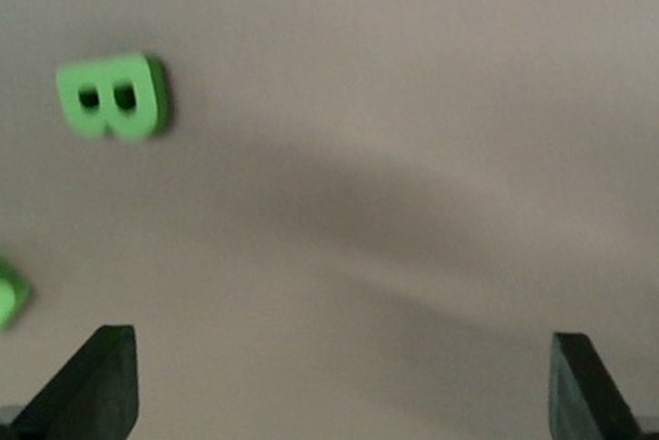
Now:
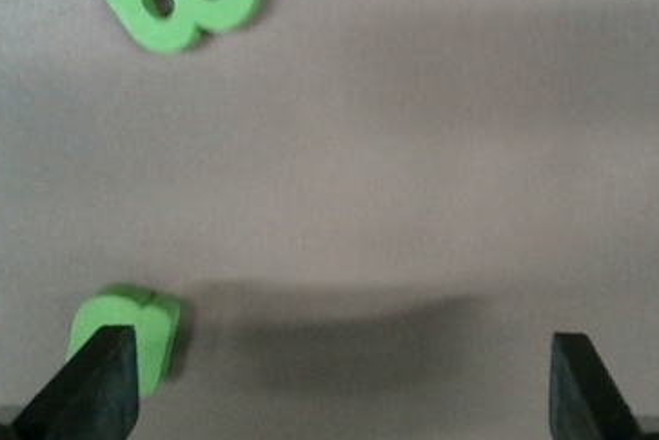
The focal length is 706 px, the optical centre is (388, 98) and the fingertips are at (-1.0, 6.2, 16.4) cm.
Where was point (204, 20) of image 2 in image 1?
[116, 126]
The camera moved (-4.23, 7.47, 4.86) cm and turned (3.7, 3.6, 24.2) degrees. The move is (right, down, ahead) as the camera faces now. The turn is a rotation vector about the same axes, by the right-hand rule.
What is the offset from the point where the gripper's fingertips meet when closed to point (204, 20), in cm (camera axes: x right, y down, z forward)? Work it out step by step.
In image 1: (116, 126)
Lens distortion: small
With the camera's turn undone = (116, 126) rotated by (-3.7, -3.6, -24.2) degrees = (109, 294)
Parallax in y = 294 - 20 = 274 px
Pixels from centre = 294 - 98 = 196 px
Depth = (focal length * move down - pixels from centre * move ahead) / parallax = (706 * 7.47 - 196 * 4.86) / 274 = (5273.82 - 952.56) / 274 = 4321.26 / 274 = 15.8 cm
Right of the camera = (x - centre x) * depth / focal length = (204 - 388) * 15.8 / 706 = -4.1 cm
Down from the camera = (y - centre y) * depth / focal length = (20 - 98) * 15.8 / 706 = -1.7 cm
From the fingertips = (right, down, depth) - fingertips = (-4.1, -1.7, 15.8) - (-1.0, 6.2, 16.4) = (-3.1, -7.9, -0.6) cm
Would the fingertips close on that exact spot? no
